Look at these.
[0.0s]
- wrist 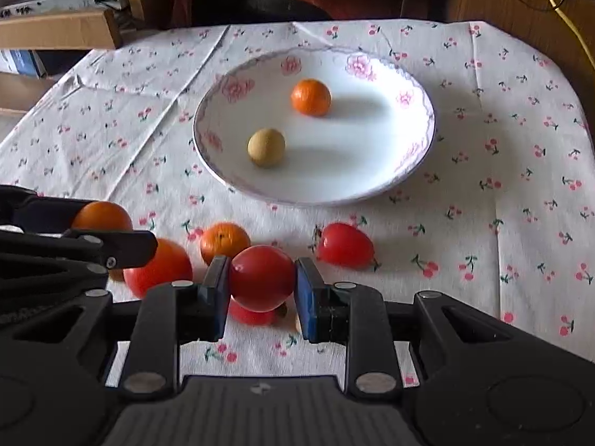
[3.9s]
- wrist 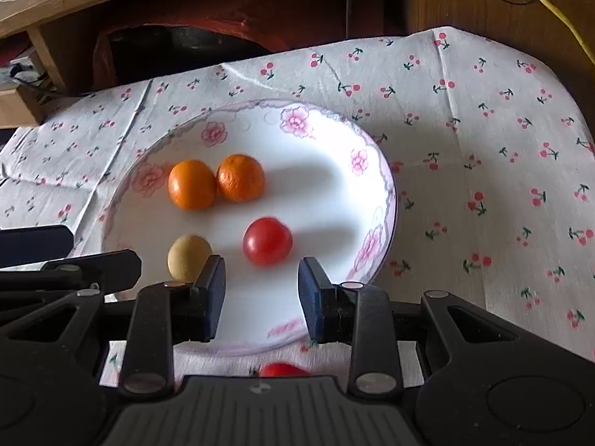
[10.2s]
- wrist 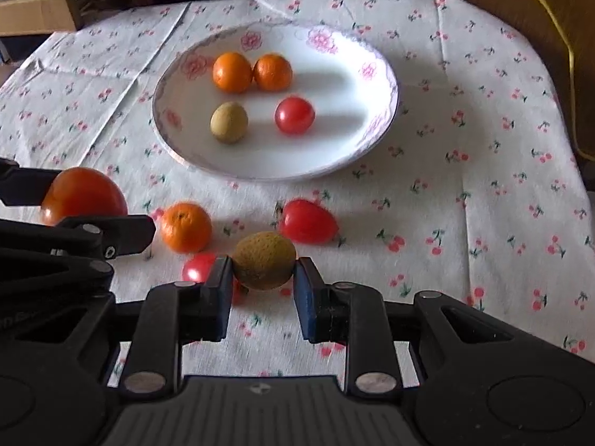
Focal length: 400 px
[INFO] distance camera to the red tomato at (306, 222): 22.8 centimeters
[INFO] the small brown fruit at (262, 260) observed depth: 13.8 centimeters
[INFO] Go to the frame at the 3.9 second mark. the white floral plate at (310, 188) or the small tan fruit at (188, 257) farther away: the white floral plate
